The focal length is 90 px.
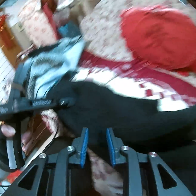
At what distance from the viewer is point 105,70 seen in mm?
353

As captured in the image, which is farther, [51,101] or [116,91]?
[116,91]

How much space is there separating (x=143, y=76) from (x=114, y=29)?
1.541 feet

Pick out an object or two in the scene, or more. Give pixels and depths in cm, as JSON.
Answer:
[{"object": "pants", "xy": [110, 105], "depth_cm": 17.8}]

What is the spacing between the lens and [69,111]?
0.202 metres

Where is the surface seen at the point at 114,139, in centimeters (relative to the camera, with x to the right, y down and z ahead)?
(1.8, 4.3, 9.0)

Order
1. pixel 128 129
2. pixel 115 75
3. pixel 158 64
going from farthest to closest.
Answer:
pixel 158 64 → pixel 115 75 → pixel 128 129

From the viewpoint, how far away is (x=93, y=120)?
17.3 centimetres

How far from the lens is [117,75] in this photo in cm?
28.5

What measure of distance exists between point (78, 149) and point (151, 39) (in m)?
0.422

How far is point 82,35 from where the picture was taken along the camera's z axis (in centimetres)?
56.8

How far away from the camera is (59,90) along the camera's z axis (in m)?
0.264

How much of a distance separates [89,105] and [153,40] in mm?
355

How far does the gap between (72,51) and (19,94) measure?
461 mm

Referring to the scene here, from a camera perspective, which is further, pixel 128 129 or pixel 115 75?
pixel 115 75

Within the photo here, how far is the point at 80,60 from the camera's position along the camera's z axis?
0.511 m

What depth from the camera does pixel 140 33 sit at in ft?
0.974

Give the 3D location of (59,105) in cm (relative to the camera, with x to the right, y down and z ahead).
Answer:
(-8.3, 1.6, 19.1)
